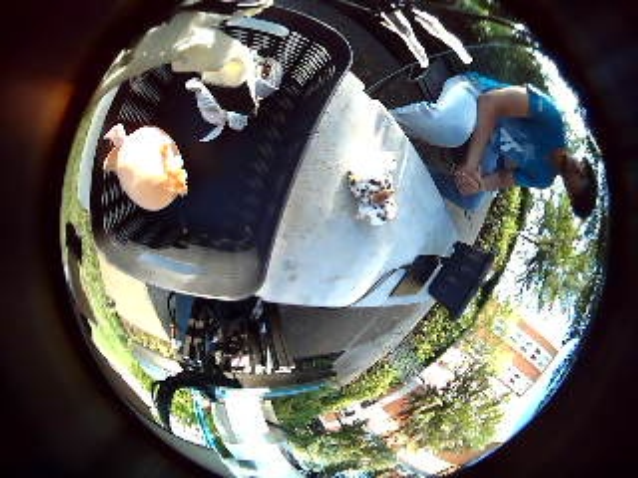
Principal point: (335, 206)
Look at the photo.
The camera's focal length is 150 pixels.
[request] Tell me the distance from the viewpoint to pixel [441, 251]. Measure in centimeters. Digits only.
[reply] 80.5
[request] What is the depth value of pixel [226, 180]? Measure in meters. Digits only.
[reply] 0.220
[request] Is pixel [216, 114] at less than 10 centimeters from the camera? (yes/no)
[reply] no
